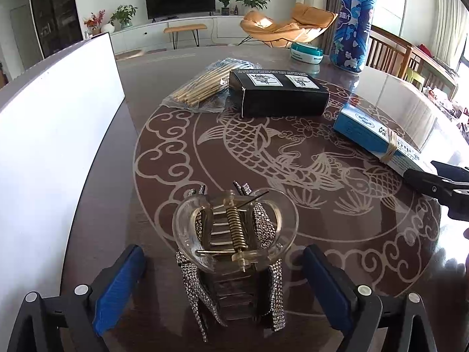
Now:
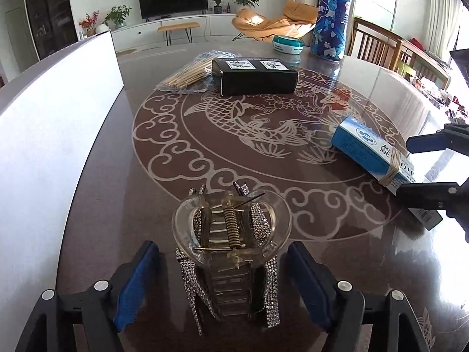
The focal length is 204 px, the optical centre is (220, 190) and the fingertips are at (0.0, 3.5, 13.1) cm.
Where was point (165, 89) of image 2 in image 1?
[173, 105]
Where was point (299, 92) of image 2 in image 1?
[327, 114]
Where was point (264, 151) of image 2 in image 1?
[297, 200]
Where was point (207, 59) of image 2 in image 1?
[222, 69]
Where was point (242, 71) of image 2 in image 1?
[268, 89]
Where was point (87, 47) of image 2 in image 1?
[85, 49]
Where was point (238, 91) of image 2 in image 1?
[260, 111]
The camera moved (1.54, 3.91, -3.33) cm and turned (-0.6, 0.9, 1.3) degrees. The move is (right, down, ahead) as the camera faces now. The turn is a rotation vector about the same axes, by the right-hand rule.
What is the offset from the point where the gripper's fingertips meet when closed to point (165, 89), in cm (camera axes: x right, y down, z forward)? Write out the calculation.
Same point in image 1: (173, 105)
Lens distortion: too large to triangulate
Depth by eye ≈ 24.2 cm
Right of the camera ≈ -7.4 cm
Down from the camera ≈ -13.5 cm
Offset = (right, down, depth) − fingertips = (-7.4, -13.5, 24.2) − (0.0, 3.5, 13.1) = (-7.4, -17.0, 11.1) cm
Between the fingers? no
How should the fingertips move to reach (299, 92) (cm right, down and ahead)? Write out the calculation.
Same point in image 1: (327, 114)
Lens distortion: too large to triangulate
Depth by eye ≈ 25.0 cm
Right of the camera ≈ 11.1 cm
Down from the camera ≈ -13.8 cm
Offset = (right, down, depth) − fingertips = (11.1, -13.8, 25.0) − (0.0, 3.5, 13.1) = (11.1, -17.3, 11.9) cm
Between the fingers? no
